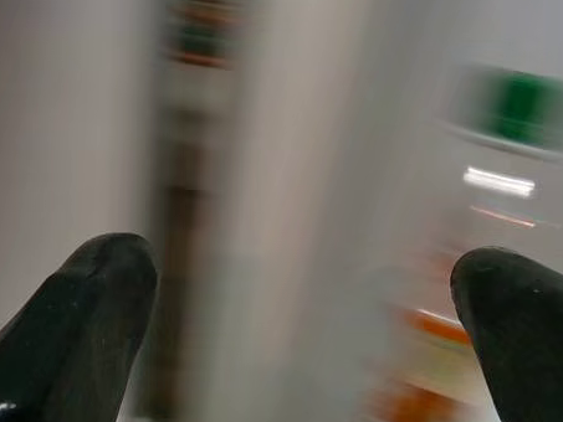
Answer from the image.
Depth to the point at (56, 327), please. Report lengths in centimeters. The point at (56, 327) sits about 6.4cm away.
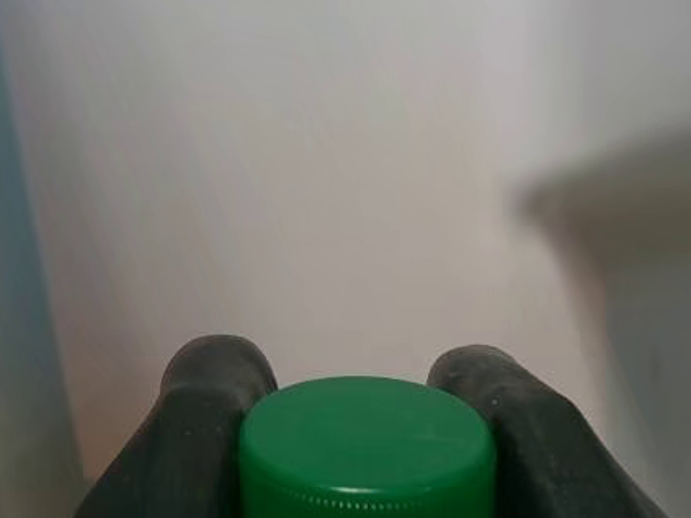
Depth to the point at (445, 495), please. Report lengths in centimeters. The point at (445, 495) sits about 6.0cm away.
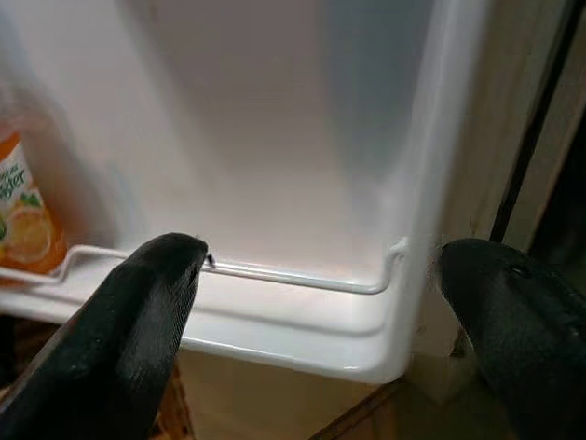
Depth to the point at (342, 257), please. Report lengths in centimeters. The point at (342, 257) sits about 22.0cm away.
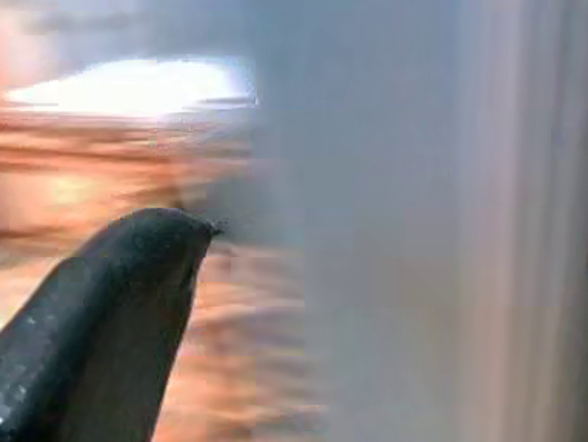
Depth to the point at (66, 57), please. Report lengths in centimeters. The point at (66, 57) sits about 81.4cm away.
